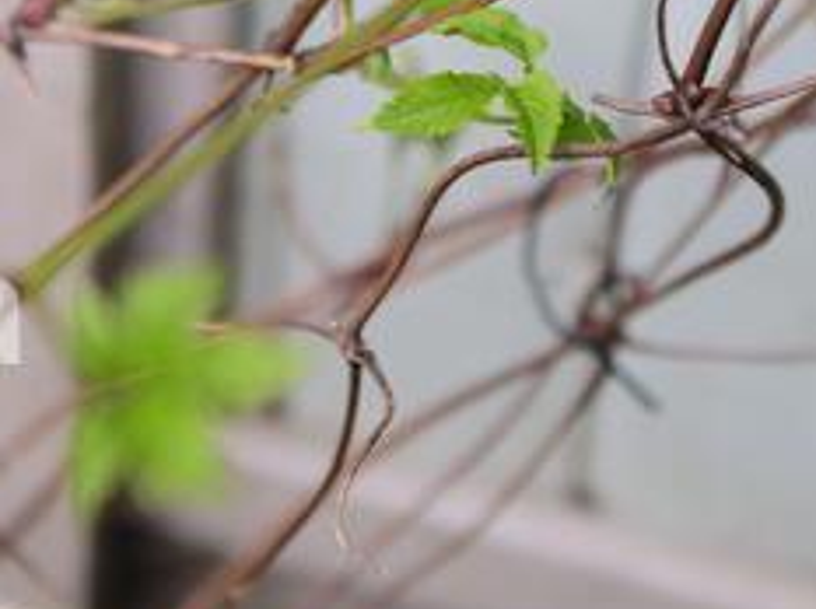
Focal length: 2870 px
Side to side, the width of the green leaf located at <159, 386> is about 4.2 cm.
